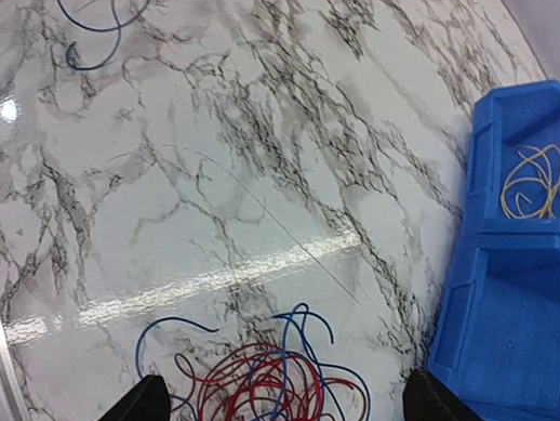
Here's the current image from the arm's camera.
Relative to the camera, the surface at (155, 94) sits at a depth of 12.1 inches.
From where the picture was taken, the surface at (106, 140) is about 11.4 inches away.
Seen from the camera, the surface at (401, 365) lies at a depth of 11.6 inches.
